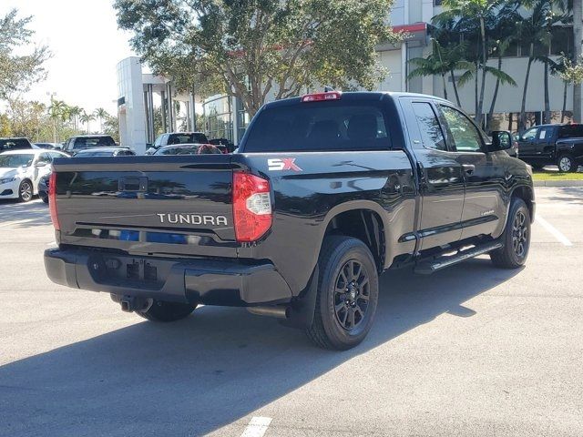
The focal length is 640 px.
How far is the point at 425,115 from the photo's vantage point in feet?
20.3

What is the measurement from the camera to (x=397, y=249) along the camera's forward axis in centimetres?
540

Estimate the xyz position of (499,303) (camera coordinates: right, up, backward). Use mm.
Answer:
(2038, -834, -6285)

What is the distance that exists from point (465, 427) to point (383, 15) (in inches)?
800

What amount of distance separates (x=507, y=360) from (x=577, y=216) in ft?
28.0

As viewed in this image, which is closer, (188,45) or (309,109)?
(309,109)

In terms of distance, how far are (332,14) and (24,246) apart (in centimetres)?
1350

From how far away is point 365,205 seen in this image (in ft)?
16.3

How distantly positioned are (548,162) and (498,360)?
19263mm

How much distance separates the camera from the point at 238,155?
410cm

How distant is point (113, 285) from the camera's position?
4.59 metres

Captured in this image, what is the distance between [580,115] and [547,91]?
6.49 ft

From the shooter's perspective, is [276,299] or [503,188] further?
[503,188]

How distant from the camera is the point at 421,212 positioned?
5680 mm

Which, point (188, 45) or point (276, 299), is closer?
point (276, 299)

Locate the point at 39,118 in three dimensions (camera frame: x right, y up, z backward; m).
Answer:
(-26.41, 10.46, -67.31)

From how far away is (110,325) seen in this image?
19.4 feet

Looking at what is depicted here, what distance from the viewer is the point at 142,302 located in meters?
4.71

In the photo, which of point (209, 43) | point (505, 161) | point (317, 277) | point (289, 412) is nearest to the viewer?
point (289, 412)

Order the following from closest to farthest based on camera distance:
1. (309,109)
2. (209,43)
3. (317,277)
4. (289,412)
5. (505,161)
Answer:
(289,412) → (317,277) → (309,109) → (505,161) → (209,43)

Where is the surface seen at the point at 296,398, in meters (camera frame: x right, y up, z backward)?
(0.03, -1.15, -4.11)

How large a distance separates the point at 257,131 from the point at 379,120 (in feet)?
4.33

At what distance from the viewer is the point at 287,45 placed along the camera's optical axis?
22.3 m
